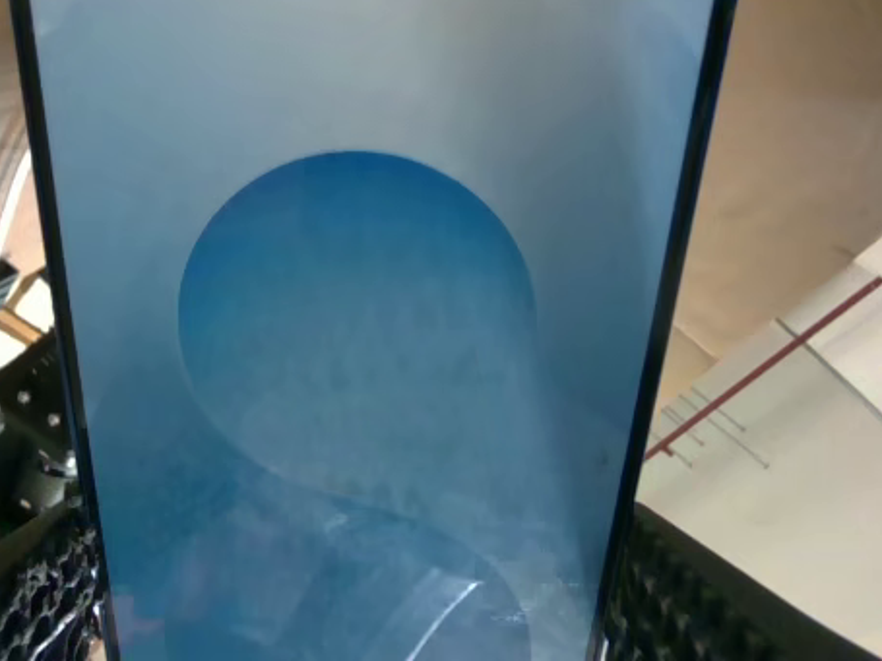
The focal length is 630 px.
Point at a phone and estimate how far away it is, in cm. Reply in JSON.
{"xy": [371, 150], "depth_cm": 6.9}
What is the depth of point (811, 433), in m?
2.94
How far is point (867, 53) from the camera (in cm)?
69.2
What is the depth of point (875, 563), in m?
2.49
